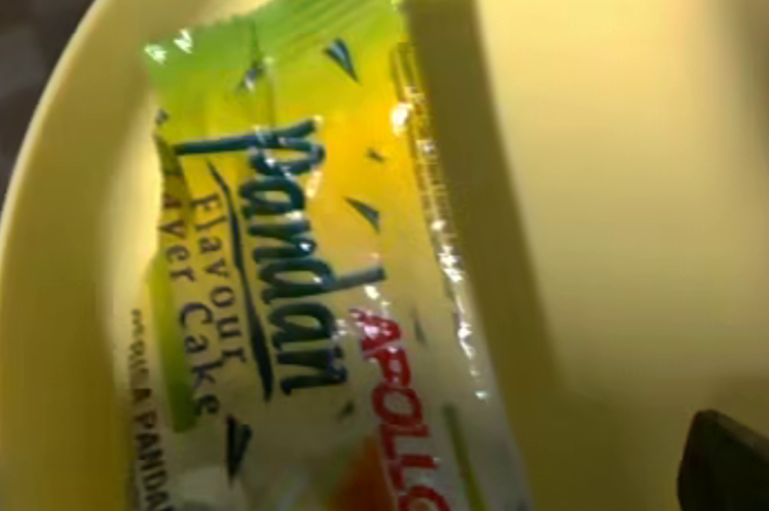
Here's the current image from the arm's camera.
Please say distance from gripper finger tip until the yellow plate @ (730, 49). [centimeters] 9.4 cm
